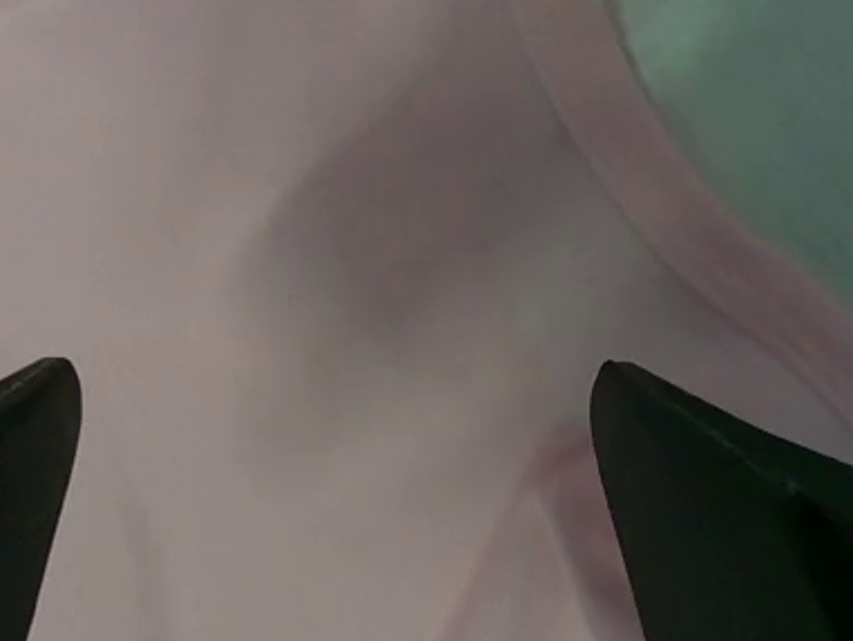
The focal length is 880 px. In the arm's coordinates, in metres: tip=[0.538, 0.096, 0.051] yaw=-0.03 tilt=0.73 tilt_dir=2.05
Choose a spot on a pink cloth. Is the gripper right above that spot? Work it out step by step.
Pink cloth: at (168, 56)
Spot straight below the gripper: (390, 307)
Gap right in the picture ≈ -0.052 m
Gap up in the picture ≈ 0.049 m
Picture right, in the arm's axes = (cos(yaw), sin(yaw)) = (cos(-0.03), sin(-0.03)) = (1.000, -0.030)
Picture up, in the arm's axes = (-sin(yaw), cos(yaw)) = (0.030, 1.000)
Move = gap right × picture right + gap up × picture up = -0.052 × (1.000, -0.030) + 0.049 × (0.030, 1.000) = (-0.051, 0.051) m
New position = tip + move = (0.538, 0.096) + (-0.051, 0.051) = (0.487, 0.147) m
Distance to move = √((-0.051)² + 0.051²) = 0.072 m
Lined up (within 0.02 m)? 0.072 ≥ 0.02, so no
